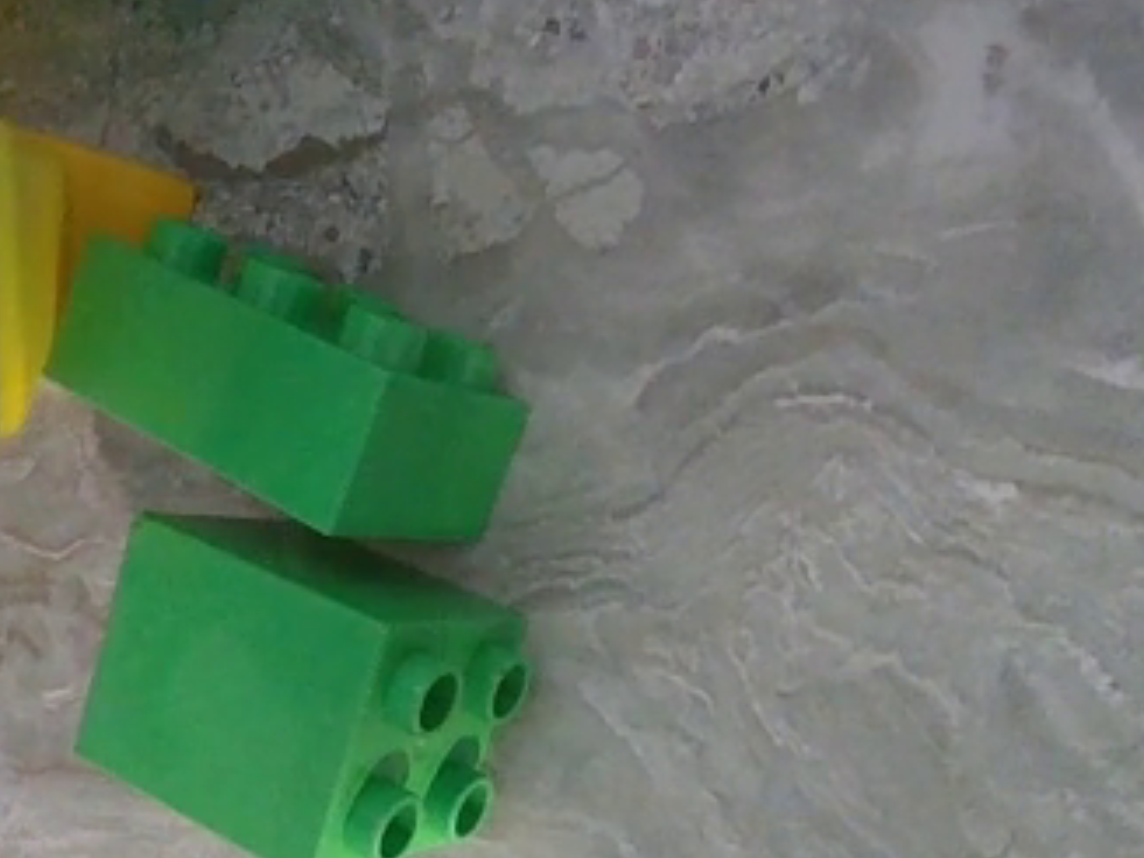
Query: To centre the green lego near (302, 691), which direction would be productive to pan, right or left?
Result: left
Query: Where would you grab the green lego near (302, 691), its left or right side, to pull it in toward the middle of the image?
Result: right
